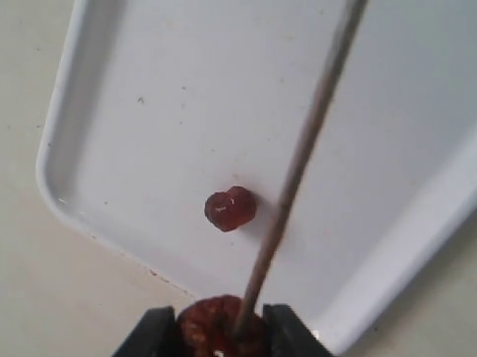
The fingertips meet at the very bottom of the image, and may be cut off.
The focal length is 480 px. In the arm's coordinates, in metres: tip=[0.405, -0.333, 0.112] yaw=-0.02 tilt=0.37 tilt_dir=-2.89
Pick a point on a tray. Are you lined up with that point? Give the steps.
Tray: at (181, 97)
Where the gripper would land: (218, 342)
Offset right in the image ~ -0.063 m
Offset up in the image ~ 0.030 m
Image right, in the arm's axes = (cos(yaw), sin(yaw)) = (cos(-0.02), sin(-0.02)) = (1.000, -0.020)
Image up, in the arm's axes = (-sin(yaw), cos(yaw)) = (0.020, 1.000)
Move = offset right * image right + offset up * image up = -0.063 * (1.000, -0.020) + 0.030 * (0.020, 1.000) = (-0.062, 0.031) m
New position = tip + move = (0.405, -0.333) + (-0.062, 0.031) = (0.343, -0.302) m
Distance to move = sqrt((-0.062)**2 + 0.031**2) = 0.069 m
Lined up (within 0.02 m)? 0.069 >= 0.02, so no
